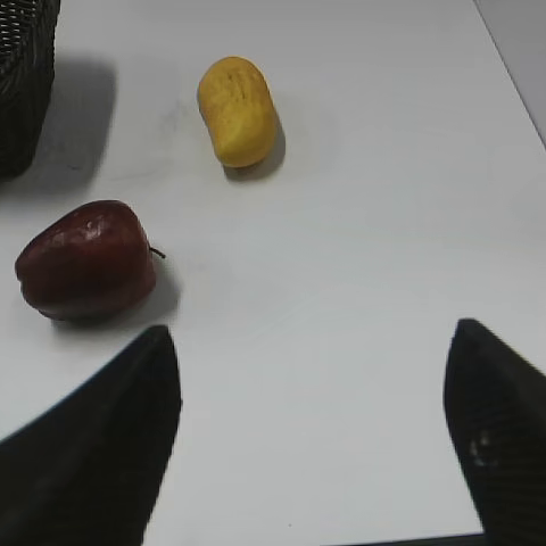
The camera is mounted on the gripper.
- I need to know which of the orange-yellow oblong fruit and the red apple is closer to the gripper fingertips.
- Go with the red apple.
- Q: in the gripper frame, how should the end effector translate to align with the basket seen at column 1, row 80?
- Jog 20.3 centimeters to the left and 2.3 centimeters up.
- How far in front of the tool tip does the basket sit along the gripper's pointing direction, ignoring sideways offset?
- Approximately 29.3 centimeters.
